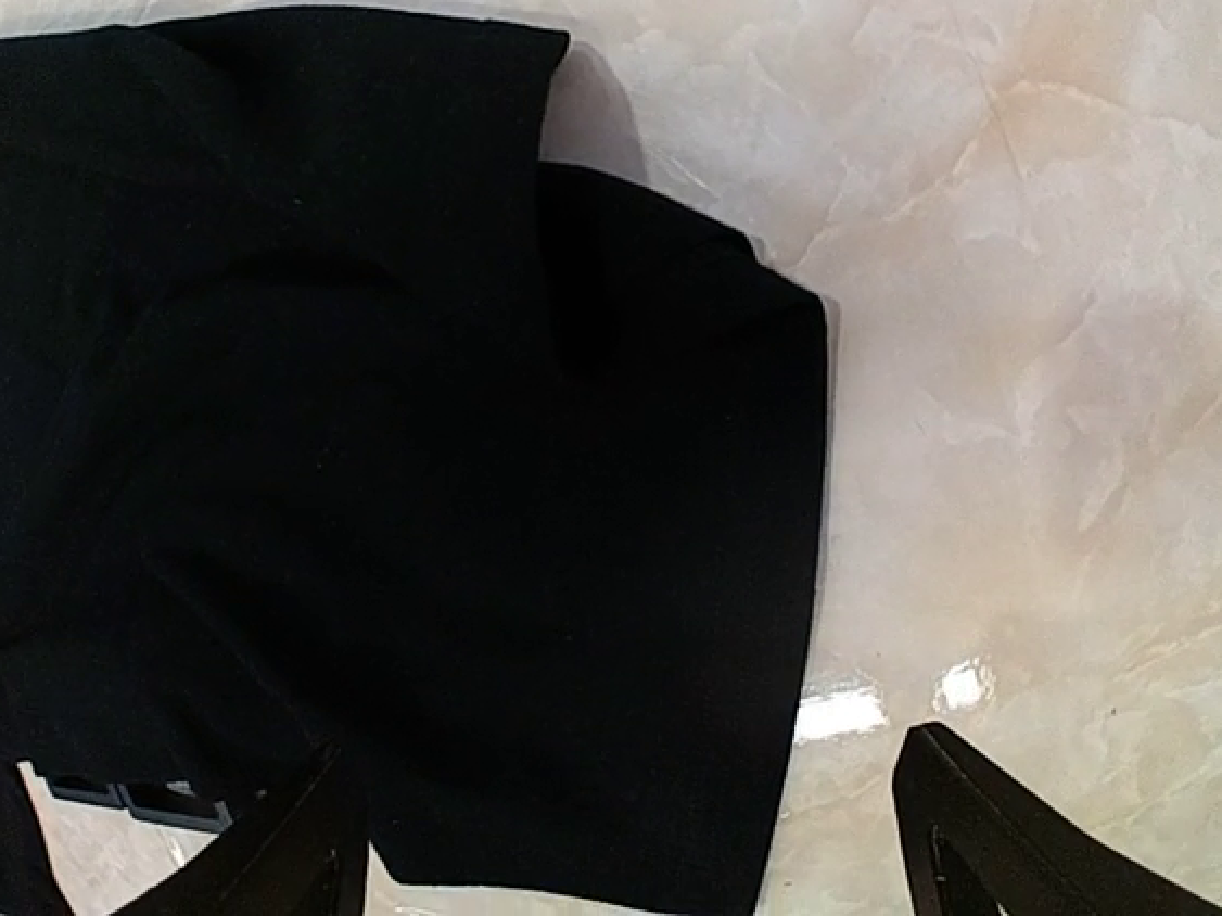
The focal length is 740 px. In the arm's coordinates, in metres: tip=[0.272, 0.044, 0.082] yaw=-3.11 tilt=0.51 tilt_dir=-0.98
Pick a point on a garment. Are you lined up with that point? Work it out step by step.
Garment: pixel (361, 426)
Where the gripper would land: (706, 633)
Offset right in the image ≈ -0.081 m
Offset up in the image ≈ 0.046 m
Image right, in the arm's axes = (cos(yaw), sin(yaw)) = (cos(-3.11), sin(-3.11)) = (-1.000, -0.032)
Image up, in the arm's axes = (-sin(yaw), cos(yaw)) = (0.032, -1.000)
Move = offset right × image right + offset up × image up = -0.081 × (-1.000, -0.032) + 0.046 × (0.032, -1.000) = (0.082, -0.043) m
Target = tip + move = (0.272, 0.044) + (0.082, -0.043) = (0.354, 0.001) m
Distance to move = √(0.082² + (-0.043)²) = 0.093 m
Lined up (within 0.02 m)? 0.093 ≥ 0.02, so no
